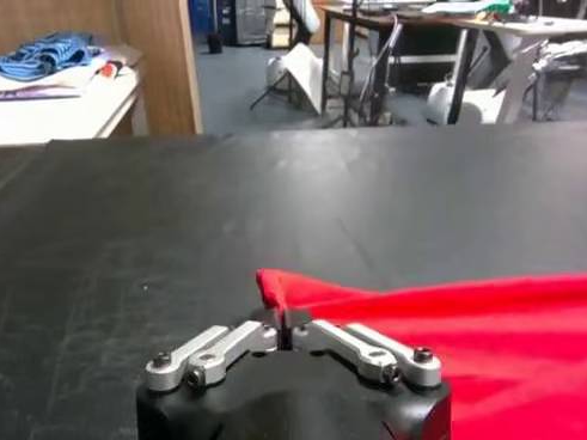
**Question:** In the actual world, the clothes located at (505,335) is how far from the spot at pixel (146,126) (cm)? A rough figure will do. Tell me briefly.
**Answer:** Looks like 99 cm.

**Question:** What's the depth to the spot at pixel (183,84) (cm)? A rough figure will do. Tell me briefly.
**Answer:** It's roughly 89 cm from the lens.

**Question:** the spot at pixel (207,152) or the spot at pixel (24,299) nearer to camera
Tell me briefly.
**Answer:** The spot at pixel (24,299) is closer to the camera.

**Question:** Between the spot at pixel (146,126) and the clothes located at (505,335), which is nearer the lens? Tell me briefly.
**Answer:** That would be the clothes located at (505,335).

